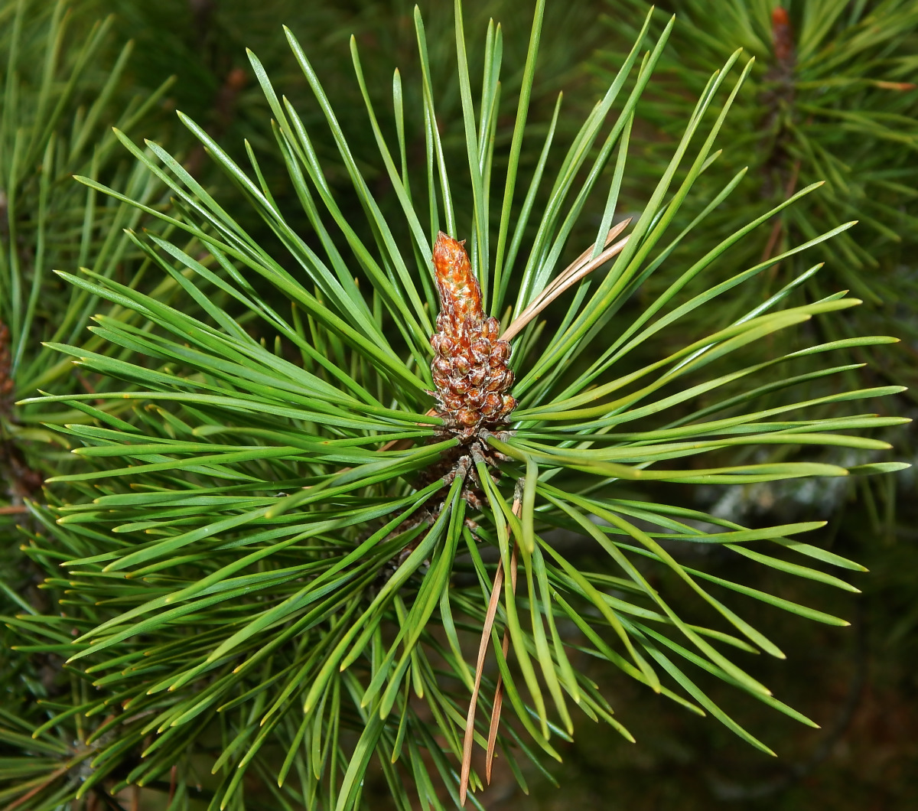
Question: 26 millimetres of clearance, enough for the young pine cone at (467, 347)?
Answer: Yes

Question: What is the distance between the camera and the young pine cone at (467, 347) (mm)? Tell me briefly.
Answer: From the lens, the young pine cone at (467, 347) is about 195 millimetres away.

